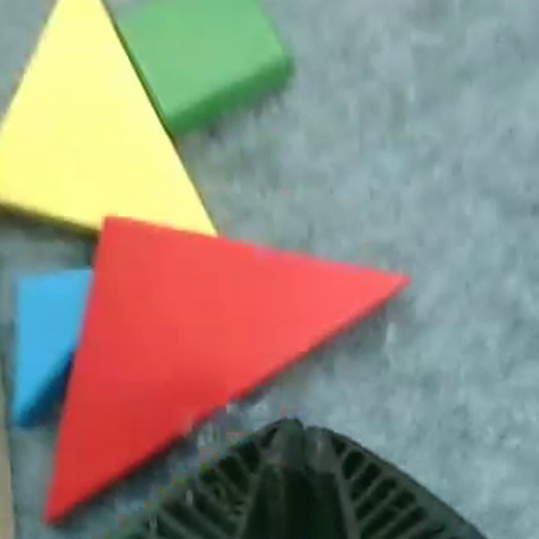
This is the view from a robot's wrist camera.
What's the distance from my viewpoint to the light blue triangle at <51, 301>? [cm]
It's about 17.5 cm away.
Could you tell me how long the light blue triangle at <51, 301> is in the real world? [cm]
It's 3.3 cm long.
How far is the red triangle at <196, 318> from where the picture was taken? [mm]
Maybe 164 mm.
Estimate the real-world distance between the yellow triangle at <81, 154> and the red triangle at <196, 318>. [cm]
~5.5 cm
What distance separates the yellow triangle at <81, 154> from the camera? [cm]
I'd say 18.5 cm.
